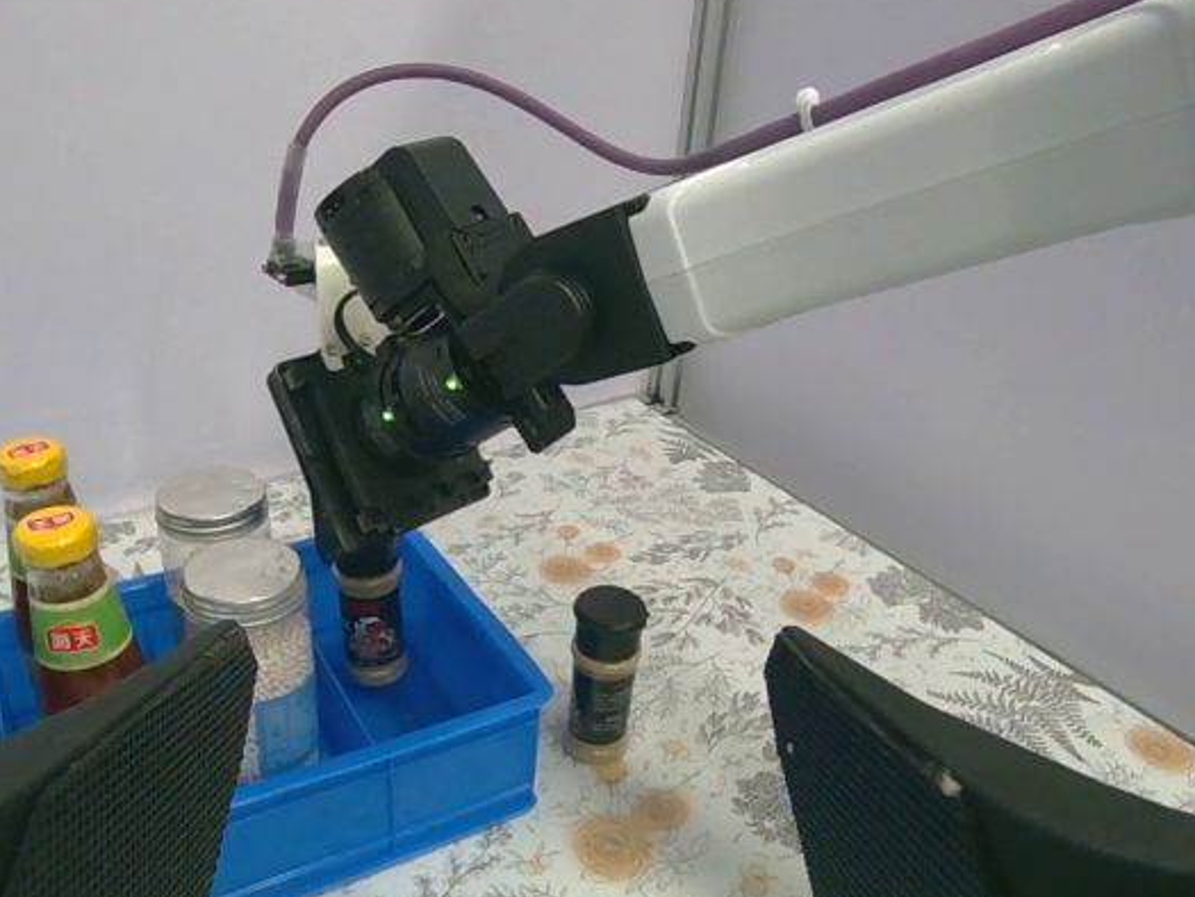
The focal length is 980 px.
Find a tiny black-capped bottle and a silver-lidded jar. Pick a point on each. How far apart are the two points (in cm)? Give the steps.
Tiny black-capped bottle: at (613, 615), depth ≈ 53.7 cm
Silver-lidded jar: at (212, 502), depth ≈ 51.4 cm
Gap across the image ≈ 22.1 cm
Depth gap = 53.7 - 51.4 = 2.3 cm
Total distance = √(gap across the image² + depth gap²) = √(22.1² + 2.3²) = 22.2 cm
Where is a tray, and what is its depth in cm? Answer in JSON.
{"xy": [426, 772], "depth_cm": 48.9}
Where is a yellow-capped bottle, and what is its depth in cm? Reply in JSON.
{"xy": [92, 654], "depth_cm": 43.3}
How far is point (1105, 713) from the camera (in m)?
0.64
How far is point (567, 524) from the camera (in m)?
0.82
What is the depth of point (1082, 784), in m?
0.09
